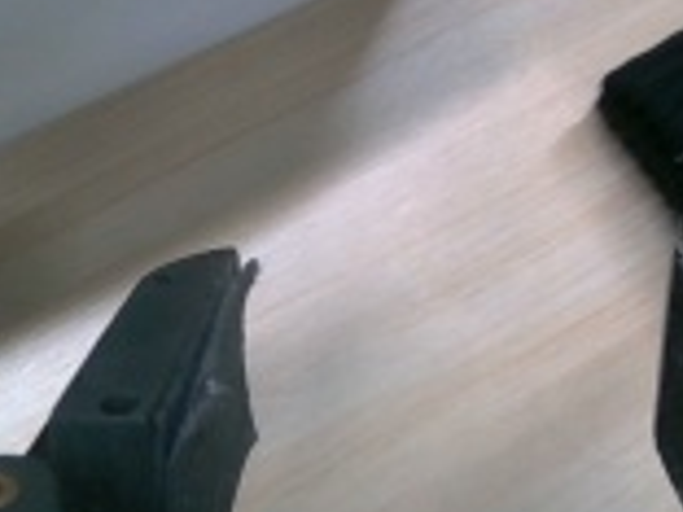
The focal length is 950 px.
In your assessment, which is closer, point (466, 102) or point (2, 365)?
point (2, 365)

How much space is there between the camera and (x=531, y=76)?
15.6cm

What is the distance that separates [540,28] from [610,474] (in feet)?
0.240

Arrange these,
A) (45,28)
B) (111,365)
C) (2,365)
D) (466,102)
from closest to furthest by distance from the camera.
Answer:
1. (111,365)
2. (45,28)
3. (2,365)
4. (466,102)

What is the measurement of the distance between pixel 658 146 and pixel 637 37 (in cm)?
2.5

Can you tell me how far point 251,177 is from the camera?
0.467ft

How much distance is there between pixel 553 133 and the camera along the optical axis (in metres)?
0.155

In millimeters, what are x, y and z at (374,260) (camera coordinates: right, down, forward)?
(5, 1, 144)

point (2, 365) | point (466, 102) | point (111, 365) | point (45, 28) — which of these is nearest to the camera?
point (111, 365)

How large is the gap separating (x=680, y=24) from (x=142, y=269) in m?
0.101

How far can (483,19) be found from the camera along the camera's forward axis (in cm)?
15.6

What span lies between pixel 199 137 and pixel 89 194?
1.8 centimetres

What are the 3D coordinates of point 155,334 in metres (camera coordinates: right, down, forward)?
(-0.016, 0.007, 0.083)

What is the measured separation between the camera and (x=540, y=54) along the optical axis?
15.7 cm

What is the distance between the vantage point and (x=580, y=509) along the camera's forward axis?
142 mm

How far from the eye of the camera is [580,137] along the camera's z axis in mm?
155

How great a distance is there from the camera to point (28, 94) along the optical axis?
117 millimetres

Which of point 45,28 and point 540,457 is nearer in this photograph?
point 45,28

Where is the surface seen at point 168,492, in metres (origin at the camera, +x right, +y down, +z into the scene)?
(-0.013, 0.018, 0.071)

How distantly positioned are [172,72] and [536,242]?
62 millimetres

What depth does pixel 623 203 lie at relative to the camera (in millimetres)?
155

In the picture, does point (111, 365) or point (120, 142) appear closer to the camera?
point (111, 365)
